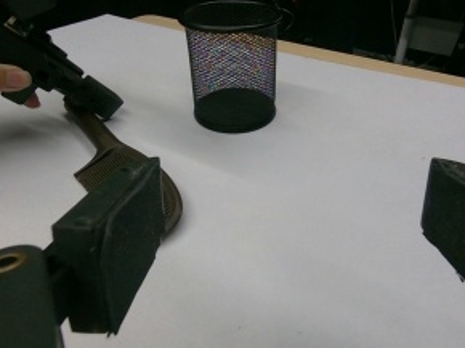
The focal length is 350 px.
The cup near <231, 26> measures 7.4 centimeters across.
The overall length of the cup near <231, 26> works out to 12.4 centimeters.
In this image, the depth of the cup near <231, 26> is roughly 29.5 centimeters.
